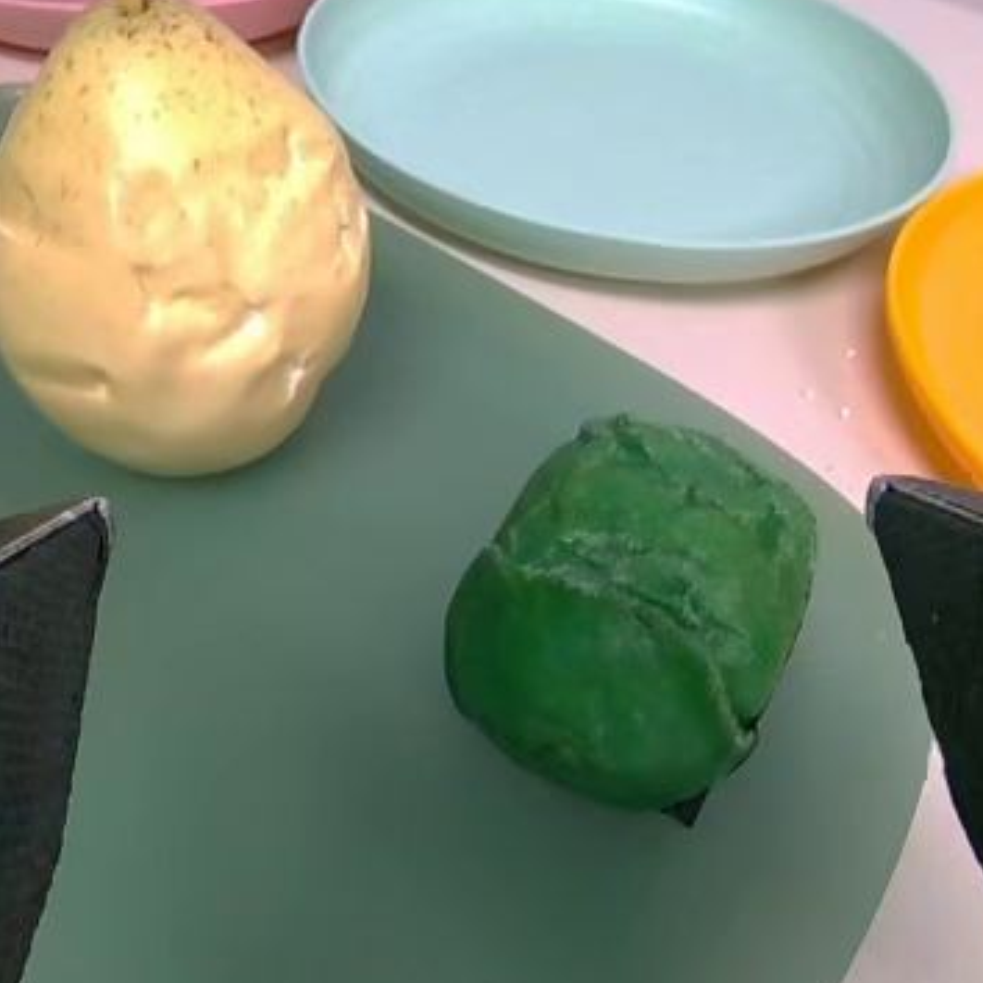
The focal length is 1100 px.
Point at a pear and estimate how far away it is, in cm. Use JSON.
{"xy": [167, 220], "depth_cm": 17.3}
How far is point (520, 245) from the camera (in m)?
0.28
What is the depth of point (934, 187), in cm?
29.5
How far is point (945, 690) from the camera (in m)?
0.09
